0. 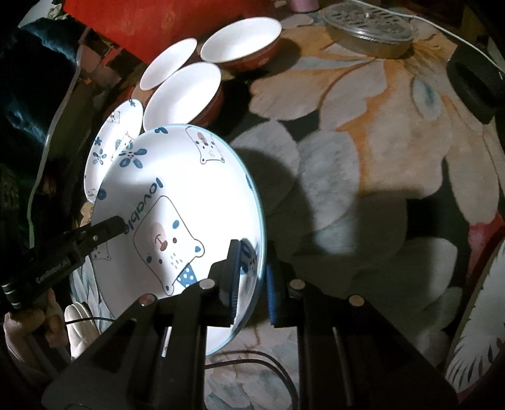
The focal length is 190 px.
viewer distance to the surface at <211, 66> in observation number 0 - 18 centimeters.
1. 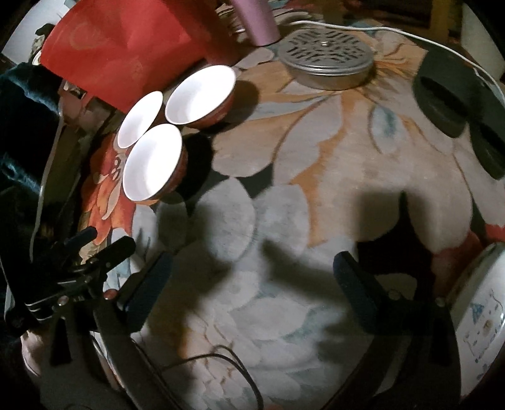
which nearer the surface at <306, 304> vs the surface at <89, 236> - The surface at <306, 304>.
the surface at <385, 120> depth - 17 centimeters.
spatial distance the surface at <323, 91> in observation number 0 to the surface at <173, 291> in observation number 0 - 25 centimeters.
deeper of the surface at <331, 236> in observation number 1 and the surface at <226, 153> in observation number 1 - The surface at <226, 153> in observation number 1.
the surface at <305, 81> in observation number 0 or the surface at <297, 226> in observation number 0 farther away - The surface at <305, 81> in observation number 0.
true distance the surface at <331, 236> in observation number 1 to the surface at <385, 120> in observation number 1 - 16 centimeters.
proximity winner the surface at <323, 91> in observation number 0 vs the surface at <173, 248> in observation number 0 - The surface at <173, 248> in observation number 0.
